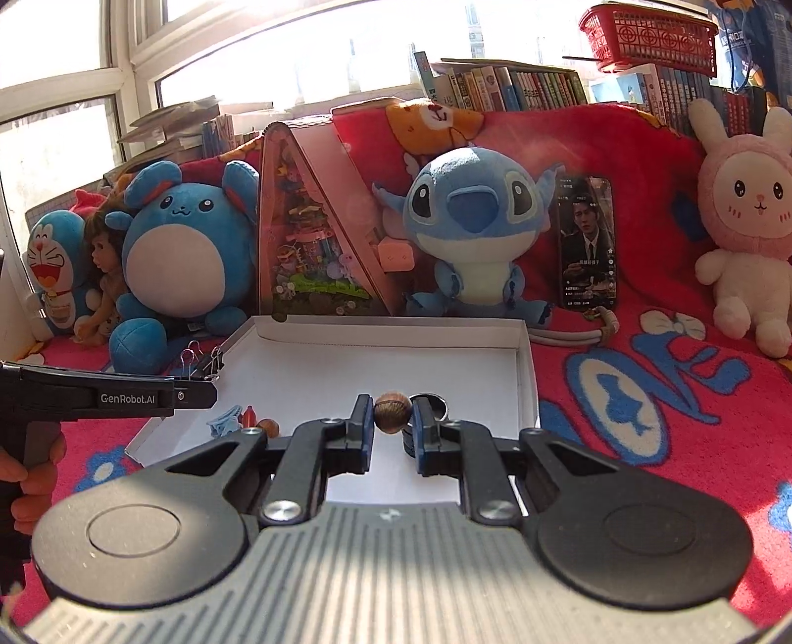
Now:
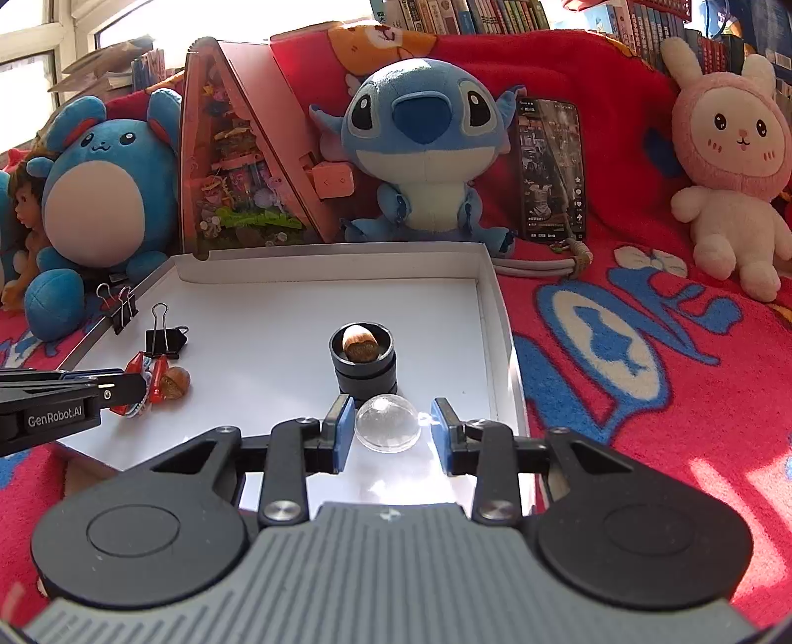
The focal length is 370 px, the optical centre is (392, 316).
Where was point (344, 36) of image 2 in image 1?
[401, 116]
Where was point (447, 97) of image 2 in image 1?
[494, 191]
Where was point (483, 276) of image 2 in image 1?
[522, 347]
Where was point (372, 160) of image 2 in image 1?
[430, 243]
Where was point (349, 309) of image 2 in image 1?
[409, 374]
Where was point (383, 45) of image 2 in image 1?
[436, 126]
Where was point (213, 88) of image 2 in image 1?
[287, 170]
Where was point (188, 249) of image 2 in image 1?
[265, 309]
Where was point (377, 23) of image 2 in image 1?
[430, 101]
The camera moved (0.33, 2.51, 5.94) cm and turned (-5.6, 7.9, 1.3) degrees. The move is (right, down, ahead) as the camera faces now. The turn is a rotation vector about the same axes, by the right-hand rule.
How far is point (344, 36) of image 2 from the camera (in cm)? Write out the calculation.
Same point in image 1: (401, 116)
Lens distortion: too large to triangulate
Depth by eye ≈ 32.6 cm
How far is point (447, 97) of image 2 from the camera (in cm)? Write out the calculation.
Same point in image 1: (494, 191)
Lens distortion: too large to triangulate
Depth by eye ≈ 25.2 cm
